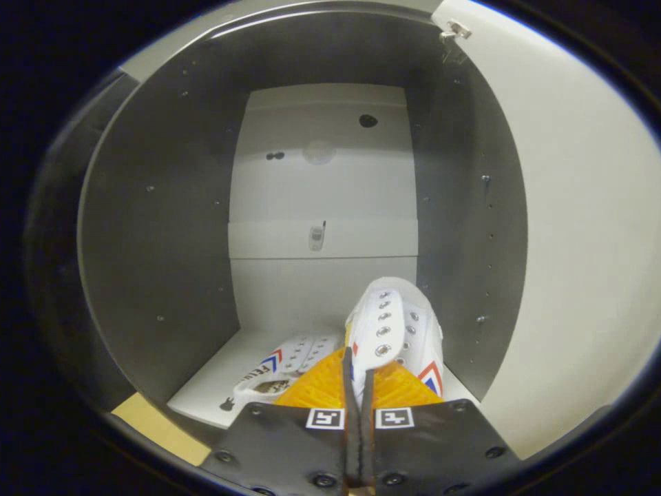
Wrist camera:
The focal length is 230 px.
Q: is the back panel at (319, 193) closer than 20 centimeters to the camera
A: no
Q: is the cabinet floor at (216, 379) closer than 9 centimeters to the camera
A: no
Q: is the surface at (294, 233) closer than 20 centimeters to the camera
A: no
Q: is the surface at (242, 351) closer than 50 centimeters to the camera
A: yes
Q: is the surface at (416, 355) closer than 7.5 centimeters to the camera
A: no
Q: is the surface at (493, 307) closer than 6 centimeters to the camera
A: no
